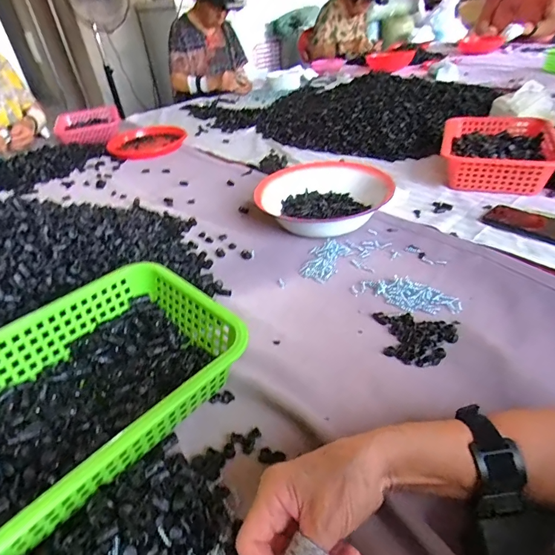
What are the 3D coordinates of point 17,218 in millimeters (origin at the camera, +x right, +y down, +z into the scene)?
(-382, -87, 568)

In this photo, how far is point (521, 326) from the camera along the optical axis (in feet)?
1.722

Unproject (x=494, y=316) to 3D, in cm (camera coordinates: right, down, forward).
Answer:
(30.2, 5.4, 53.8)

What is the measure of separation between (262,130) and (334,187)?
0.710m

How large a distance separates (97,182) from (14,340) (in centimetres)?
82.3

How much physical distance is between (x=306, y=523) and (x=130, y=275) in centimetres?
36.6

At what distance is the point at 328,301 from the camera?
576 millimetres

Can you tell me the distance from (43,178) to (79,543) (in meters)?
1.182

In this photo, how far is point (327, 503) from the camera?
0.845 ft

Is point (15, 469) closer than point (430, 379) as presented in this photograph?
Yes

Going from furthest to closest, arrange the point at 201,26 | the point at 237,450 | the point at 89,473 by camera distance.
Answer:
the point at 201,26 > the point at 237,450 > the point at 89,473

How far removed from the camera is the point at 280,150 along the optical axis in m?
1.194

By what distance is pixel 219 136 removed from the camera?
143.1 cm

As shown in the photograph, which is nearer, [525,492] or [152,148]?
[525,492]

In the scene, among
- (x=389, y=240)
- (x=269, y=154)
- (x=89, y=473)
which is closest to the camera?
(x=89, y=473)

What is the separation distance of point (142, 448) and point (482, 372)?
38.5 cm

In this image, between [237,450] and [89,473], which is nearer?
[89,473]

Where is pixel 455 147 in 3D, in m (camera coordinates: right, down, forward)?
(0.462, -0.337, 1.003)

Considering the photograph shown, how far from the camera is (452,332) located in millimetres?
500

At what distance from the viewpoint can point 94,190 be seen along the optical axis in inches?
42.54

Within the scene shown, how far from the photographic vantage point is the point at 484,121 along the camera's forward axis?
110.4cm

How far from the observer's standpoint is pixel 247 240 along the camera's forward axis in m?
0.734

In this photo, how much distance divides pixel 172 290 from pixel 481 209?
0.657 m
